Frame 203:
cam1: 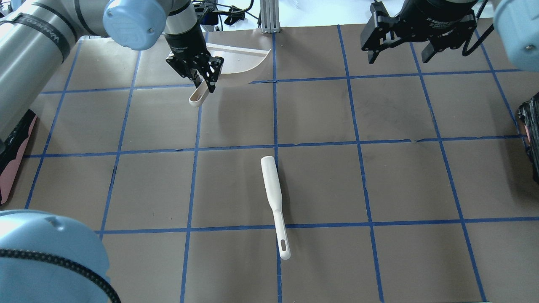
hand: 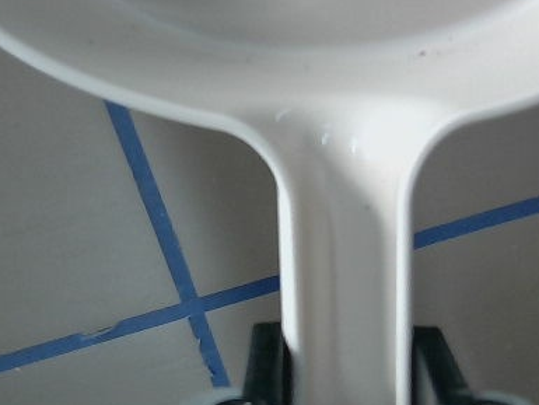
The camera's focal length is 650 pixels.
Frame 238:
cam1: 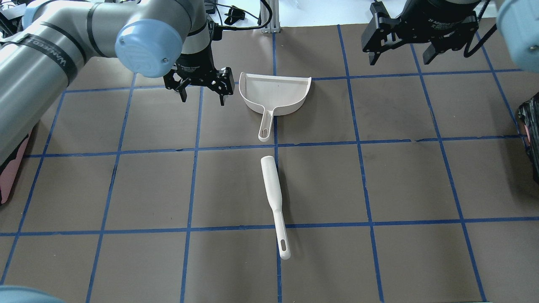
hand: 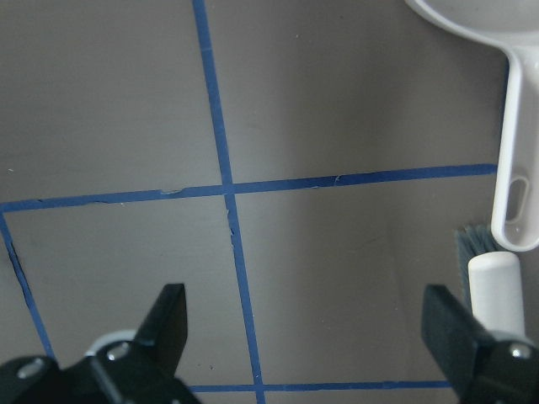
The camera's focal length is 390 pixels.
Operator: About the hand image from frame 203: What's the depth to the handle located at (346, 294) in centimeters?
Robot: It's roughly 15.1 cm from the lens.
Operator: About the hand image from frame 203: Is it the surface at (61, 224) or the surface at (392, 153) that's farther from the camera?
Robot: Farther: the surface at (61, 224)
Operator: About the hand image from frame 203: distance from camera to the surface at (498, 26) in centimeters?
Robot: Estimated at 19.6 cm.
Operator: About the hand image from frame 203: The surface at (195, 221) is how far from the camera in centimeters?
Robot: Maybe 33.6 cm.
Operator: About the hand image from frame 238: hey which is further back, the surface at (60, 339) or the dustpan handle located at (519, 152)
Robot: The surface at (60, 339), by depth.
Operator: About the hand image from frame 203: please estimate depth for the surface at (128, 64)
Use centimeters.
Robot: Around 17.0 cm.
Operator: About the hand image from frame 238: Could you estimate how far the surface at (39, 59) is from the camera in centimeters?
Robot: The camera is 32.4 cm from the surface at (39, 59).
